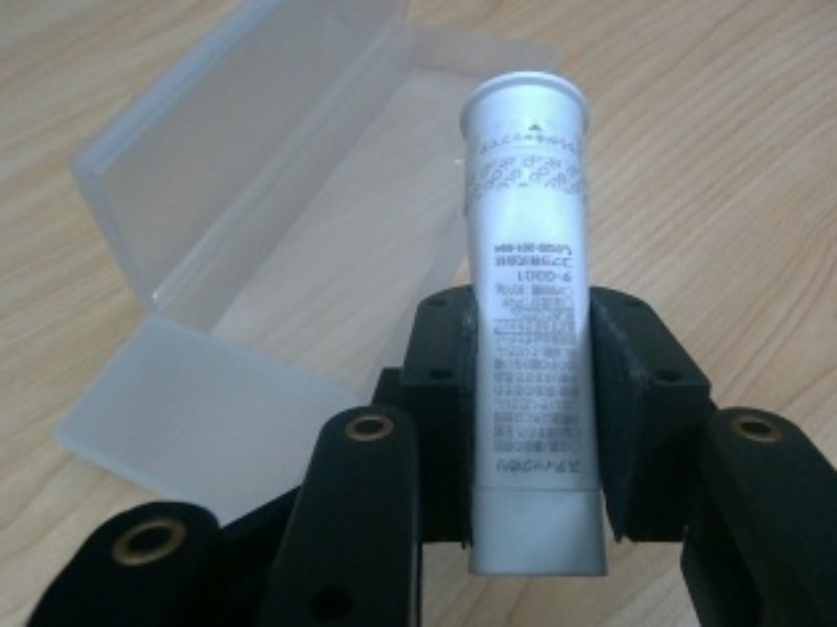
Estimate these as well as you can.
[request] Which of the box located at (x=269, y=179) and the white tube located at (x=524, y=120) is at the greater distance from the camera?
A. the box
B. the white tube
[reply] A
